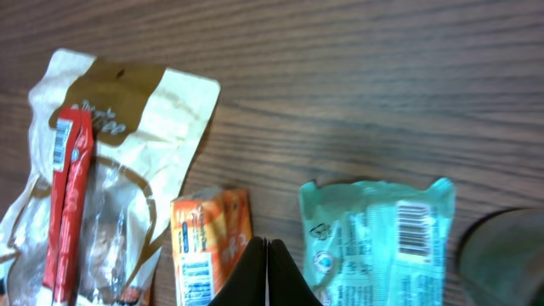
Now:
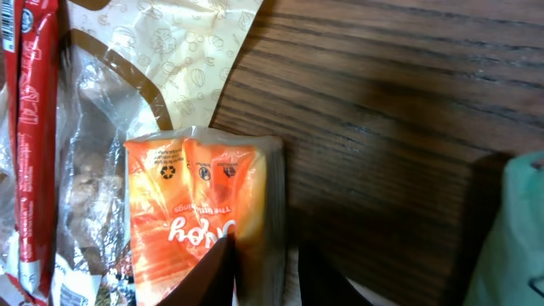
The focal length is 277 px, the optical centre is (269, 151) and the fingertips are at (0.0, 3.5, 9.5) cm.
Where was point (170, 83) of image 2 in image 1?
[154, 178]
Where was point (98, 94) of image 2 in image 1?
[114, 189]
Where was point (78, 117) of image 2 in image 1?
[102, 203]
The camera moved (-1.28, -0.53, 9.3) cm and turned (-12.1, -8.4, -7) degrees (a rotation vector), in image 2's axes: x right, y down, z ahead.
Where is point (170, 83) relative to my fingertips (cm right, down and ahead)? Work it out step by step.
In image 1: (154, 178)
Lens distortion: small
Corrected for the turn = (154, 178) rotated by (12.1, 8.4, 7) degrees = (200, 108)
Disparity in x = 200 - 170 = 30 px
Pixels from centre = 200 - 269 = -69 px
Depth = (focal length * move right - pixels from centre * move ahead) / disparity = (277 * (-1.28) - (-69) * 9.3) / 30 = (-354.56 - (-641.7)) / 30 = 287.14 / 30 = 9.6 cm
Right of the camera = (x - centre x) * depth / focal length = (170 - 269) * 9.6 / 277 = -3.4 cm
Down from the camera = (y - centre y) * depth / focal length = (83 - 151) * 9.6 / 277 = -2.4 cm
From the fingertips = (right, down, depth) - fingertips = (-3.4, -2.4, 9.6) - (0.0, 3.5, 9.5) = (-3.4, -5.9, 0.1) cm
Between the fingers? no
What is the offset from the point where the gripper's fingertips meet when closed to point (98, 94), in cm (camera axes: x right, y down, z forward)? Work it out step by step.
In image 1: (114, 189)
Lens distortion: small
Corrected for the turn = (114, 189) rotated by (12.1, 8.4, 7) degrees = (164, 114)
Disparity in x = 164 - 98 = 66 px
Pixels from centre = 164 - 269 = -105 px
Depth = (focal length * move right - pixels from centre * move ahead) / disparity = (277 * (-1.28) - (-105) * 9.3) / 66 = (-354.56 - (-976.5)) / 66 = 621.94 / 66 = 9.4 cm
Right of the camera = (x - centre x) * depth / focal length = (98 - 269) * 9.4 / 277 = -5.8 cm
Down from the camera = (y - centre y) * depth / focal length = (94 - 151) * 9.4 / 277 = -1.9 cm
From the fingertips = (right, down, depth) - fingertips = (-5.8, -1.9, 9.4) - (0.0, 3.5, 9.5) = (-5.8, -5.4, -0.1) cm
Between the fingers? no
